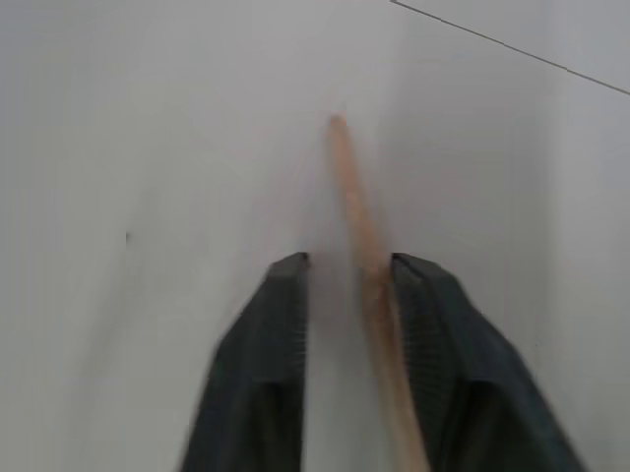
Query: What's the distance to the spot at pixel (366, 135) from the camera position?
Result: Around 11.7cm.
Query: closer to camera: the spot at pixel (350, 148) or the spot at pixel (380, 359)?
Result: The spot at pixel (380, 359).
Query: From where the camera stands, is the spot at pixel (233, 345) or the spot at pixel (451, 18) closer?
Result: The spot at pixel (233, 345).
Query: depth of the spot at pixel (571, 90)
Result: Around 13.0cm.
Query: How distant is the spot at pixel (536, 214) from the spot at pixel (380, 359)?
Result: Around 6.6cm.
Query: What is the direct line distance between the spot at pixel (366, 135) and the spot at pixel (233, 345)?
Result: Around 7.7cm.
Query: How much distance separates the camera from the spot at pixel (536, 214)?
Result: Around 11.5cm.
